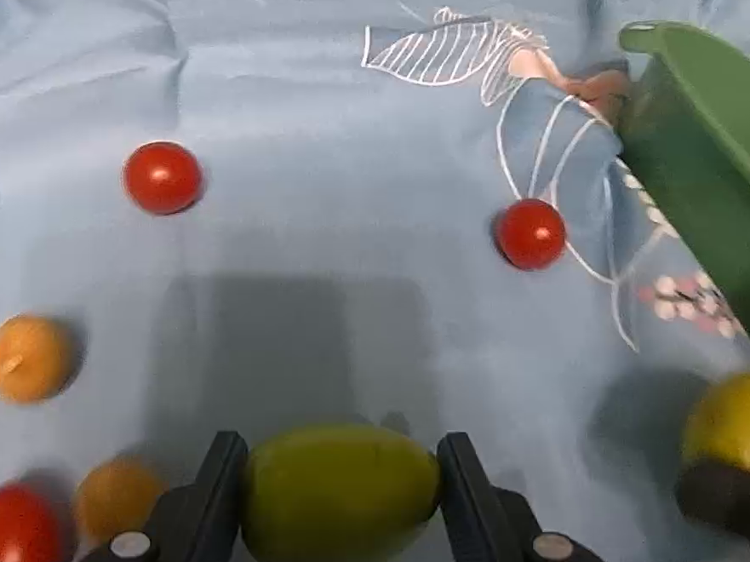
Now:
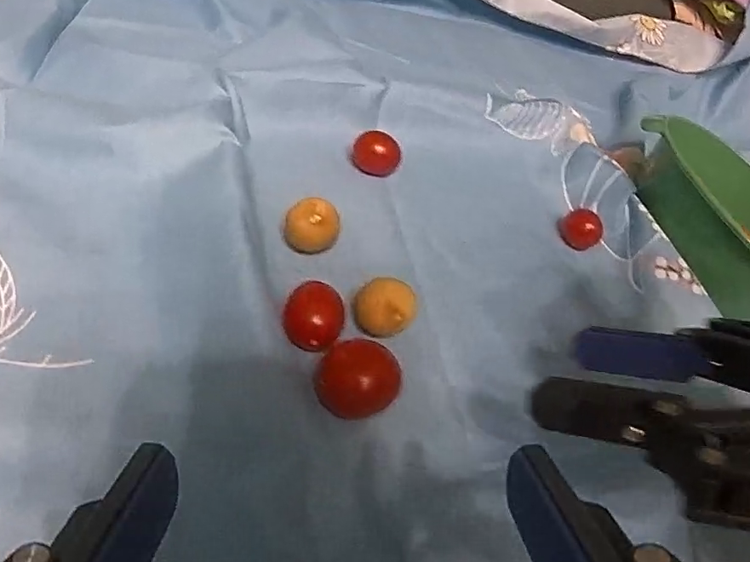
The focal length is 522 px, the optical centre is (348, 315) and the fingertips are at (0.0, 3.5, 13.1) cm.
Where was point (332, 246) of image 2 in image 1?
[74, 377]
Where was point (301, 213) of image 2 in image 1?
out of view
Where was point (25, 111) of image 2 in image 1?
out of view
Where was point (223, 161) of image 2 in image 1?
out of view
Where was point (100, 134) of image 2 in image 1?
out of view
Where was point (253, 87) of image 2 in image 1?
out of view
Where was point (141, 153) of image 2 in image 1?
out of view
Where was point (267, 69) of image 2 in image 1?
[18, 84]
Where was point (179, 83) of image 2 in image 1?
out of view
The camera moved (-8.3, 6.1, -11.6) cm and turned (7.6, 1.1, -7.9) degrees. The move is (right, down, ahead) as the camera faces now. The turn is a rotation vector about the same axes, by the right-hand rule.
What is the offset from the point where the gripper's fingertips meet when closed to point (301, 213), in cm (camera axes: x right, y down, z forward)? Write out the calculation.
Match in image 1: out of view, so can't triangulate
Depth by eye ≈ 23.9 cm
Right of the camera = (x - centre x) * depth / focal length = (301 - 348) * 23.9 / 522 = -2.2 cm
Down from the camera = (y - centre y) * depth / focal length = (213 - 315) * 23.9 / 522 = -4.7 cm
From the fingertips = (right, down, depth) - fingertips = (-2.2, -4.7, 23.9) - (0.0, 3.5, 13.1) = (-2.2, -8.2, 10.8) cm
Between the fingers? no
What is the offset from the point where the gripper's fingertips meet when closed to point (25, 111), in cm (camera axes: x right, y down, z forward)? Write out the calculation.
Match in image 1: out of view, so can't triangulate
Depth by eye ≈ 23.1 cm
Right of the camera ≈ -17.7 cm
Down from the camera ≈ -11.2 cm
From the fingertips = (right, down, depth) - fingertips = (-17.7, -11.2, 23.1) - (0.0, 3.5, 13.1) = (-17.7, -14.7, 10.0) cm
Between the fingers? no
